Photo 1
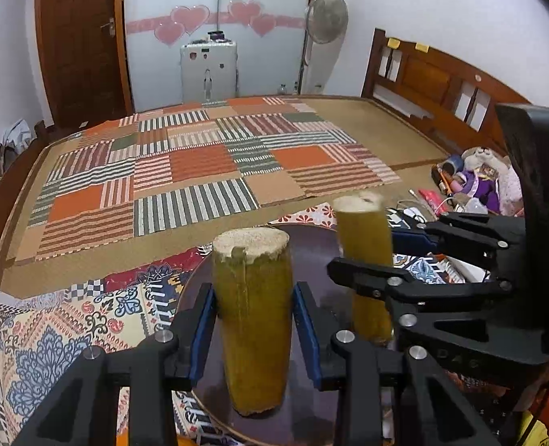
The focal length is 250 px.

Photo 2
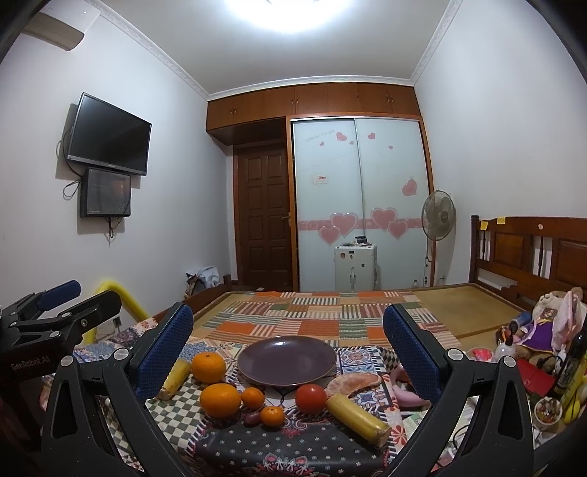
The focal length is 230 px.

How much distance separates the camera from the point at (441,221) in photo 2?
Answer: Depth: 158.1 centimeters.
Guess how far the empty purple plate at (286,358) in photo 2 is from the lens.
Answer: Around 43.1 centimeters.
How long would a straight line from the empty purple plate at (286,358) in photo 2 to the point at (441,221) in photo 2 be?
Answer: Straight line: 178.1 centimeters.
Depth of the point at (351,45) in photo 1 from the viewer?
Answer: It's 139.7 centimeters away.
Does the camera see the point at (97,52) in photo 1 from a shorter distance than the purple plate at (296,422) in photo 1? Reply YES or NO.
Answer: NO
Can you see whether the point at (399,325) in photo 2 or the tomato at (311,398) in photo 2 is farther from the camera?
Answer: The tomato at (311,398) in photo 2 is further.
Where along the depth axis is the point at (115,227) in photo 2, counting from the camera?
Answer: 121.0 centimeters or so.
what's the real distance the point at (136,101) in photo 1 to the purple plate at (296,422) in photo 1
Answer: Around 206.5 centimeters, point to point.
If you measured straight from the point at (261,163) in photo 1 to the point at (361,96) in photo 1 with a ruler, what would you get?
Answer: It comes to 122.8 centimeters.
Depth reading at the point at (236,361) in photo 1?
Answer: The camera is 10.4 centimeters from the point at (236,361) in photo 1.
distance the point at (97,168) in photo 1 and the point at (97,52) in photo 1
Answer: Roughly 190.5 centimeters in a straight line.
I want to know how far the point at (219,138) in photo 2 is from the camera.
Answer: It's roughly 270.5 centimeters from the lens.
